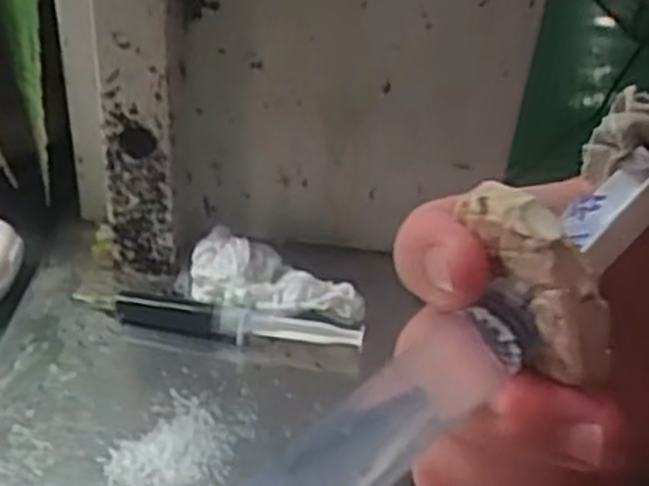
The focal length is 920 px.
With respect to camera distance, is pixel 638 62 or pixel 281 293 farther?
pixel 638 62

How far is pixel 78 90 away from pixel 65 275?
0.367 feet

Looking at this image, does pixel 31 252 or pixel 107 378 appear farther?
pixel 31 252

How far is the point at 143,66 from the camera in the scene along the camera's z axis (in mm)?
480

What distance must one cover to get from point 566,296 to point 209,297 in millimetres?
392

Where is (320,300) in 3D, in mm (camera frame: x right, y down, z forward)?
(-2, 33, 531)

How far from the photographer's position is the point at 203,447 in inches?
18.61

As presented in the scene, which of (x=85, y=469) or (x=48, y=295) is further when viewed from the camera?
(x=48, y=295)

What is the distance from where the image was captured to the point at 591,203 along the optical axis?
19.4 centimetres

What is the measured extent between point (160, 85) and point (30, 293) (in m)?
0.158

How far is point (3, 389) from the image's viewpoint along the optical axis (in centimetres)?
49.4

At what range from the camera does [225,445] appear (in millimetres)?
475

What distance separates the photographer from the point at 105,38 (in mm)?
470

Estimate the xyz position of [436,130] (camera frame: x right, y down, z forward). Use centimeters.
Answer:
(6.5, -6.5, 53.1)

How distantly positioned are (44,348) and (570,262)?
1.344 ft

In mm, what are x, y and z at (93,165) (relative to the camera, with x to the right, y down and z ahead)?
(-142, -48, 570)

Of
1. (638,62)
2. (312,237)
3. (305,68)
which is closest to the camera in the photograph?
(305,68)

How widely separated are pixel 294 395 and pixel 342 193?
0.131 m

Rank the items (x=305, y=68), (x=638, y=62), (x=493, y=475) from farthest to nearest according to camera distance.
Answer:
1. (x=638, y=62)
2. (x=305, y=68)
3. (x=493, y=475)

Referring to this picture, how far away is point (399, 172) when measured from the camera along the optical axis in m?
0.552

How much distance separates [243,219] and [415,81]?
150 mm

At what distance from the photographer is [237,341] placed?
0.524m

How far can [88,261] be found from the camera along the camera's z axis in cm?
57.5
